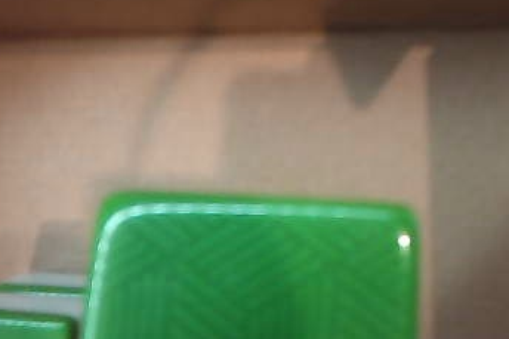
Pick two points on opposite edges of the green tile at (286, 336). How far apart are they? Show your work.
Physical span ≈ 2.9 cm
Opposite edges: (83, 334), (415, 338)
Span in the image = √((415 − 83)² + (338 − 334)²) = 332 px
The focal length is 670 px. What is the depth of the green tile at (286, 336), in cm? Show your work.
Distance = focal length × physical span / span in the image = 670 × 2.9 / 332 = 5.9 cm
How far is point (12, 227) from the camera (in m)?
0.194
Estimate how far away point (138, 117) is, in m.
0.194
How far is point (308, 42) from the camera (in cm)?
19.3
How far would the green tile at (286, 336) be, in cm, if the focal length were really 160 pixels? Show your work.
Distance = focal length × physical span / span in the image = 160 × 2.9 / 332 = 1.4 cm
